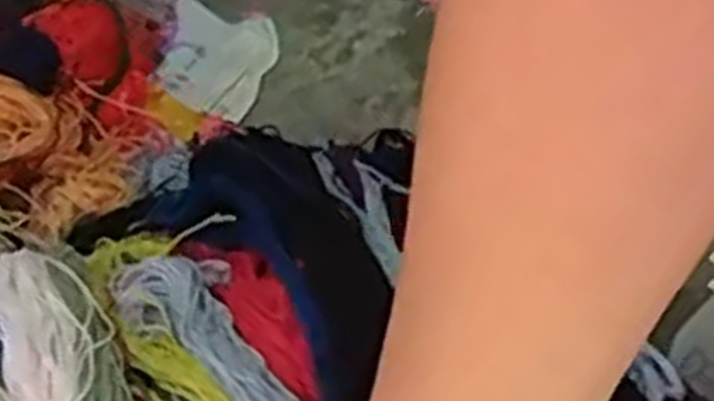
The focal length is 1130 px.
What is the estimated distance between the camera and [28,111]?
0.565 m

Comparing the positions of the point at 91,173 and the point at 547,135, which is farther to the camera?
the point at 91,173

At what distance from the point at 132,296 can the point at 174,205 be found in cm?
9.1

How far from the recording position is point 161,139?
24.42 inches

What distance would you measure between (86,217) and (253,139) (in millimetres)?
94

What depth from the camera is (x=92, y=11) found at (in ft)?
2.059

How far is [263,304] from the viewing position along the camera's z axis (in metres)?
0.448

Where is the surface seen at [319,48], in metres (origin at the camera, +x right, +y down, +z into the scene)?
(-0.051, -0.207, 1.550)

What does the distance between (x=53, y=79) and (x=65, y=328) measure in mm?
198

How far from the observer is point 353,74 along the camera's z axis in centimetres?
152.8

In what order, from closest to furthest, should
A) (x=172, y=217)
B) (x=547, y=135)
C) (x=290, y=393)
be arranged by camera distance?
(x=547, y=135), (x=290, y=393), (x=172, y=217)

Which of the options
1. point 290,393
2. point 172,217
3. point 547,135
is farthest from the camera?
point 172,217

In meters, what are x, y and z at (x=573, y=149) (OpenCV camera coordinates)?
(0.053, -0.013, 0.298)

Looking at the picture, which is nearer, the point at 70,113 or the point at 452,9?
the point at 452,9

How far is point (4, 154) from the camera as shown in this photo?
1.815 feet

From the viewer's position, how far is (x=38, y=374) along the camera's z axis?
42.1cm

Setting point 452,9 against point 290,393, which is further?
point 290,393

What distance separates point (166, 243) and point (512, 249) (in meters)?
0.265

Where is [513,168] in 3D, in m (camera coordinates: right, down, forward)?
(0.039, -0.009, 0.299)

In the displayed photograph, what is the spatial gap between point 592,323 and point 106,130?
0.366 m

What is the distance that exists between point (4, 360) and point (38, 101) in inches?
7.27

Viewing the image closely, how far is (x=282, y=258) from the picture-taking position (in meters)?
0.476

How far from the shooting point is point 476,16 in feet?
0.971
